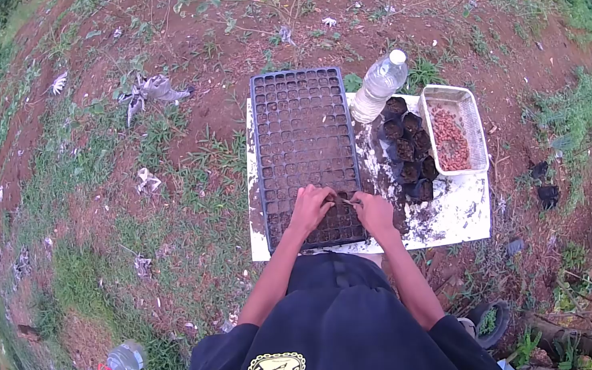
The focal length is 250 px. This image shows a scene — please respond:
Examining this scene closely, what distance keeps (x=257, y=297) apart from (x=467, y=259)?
148.6 centimetres

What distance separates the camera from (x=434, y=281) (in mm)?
1271

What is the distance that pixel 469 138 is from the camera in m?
0.688

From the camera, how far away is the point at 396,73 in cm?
46.2

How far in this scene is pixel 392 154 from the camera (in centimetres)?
67.5

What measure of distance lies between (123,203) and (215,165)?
859 millimetres

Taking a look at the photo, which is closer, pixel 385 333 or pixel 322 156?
pixel 385 333

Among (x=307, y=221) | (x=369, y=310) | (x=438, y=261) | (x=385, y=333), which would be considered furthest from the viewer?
(x=438, y=261)

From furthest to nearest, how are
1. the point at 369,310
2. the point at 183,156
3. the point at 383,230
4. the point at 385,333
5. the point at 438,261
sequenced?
the point at 183,156
the point at 438,261
the point at 383,230
the point at 369,310
the point at 385,333

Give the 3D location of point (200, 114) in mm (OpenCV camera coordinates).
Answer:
(-621, -471, 1482)

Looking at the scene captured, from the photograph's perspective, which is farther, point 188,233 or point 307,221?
point 188,233

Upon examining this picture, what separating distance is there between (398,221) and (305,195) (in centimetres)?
30.8

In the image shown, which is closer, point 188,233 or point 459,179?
point 459,179

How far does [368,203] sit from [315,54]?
1.285 meters

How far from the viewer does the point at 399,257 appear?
45.4 centimetres

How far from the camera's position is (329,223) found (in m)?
0.650

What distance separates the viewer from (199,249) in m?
1.419

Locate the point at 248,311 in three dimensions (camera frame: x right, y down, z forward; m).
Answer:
(-0.085, 0.222, 0.388)

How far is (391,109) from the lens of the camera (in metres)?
0.674

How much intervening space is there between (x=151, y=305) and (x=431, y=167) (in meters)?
1.893

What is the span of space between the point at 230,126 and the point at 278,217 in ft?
3.232

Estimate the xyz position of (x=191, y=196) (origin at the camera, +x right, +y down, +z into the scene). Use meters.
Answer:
(-0.663, 0.062, 1.457)

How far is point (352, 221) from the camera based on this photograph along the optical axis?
65.1 cm
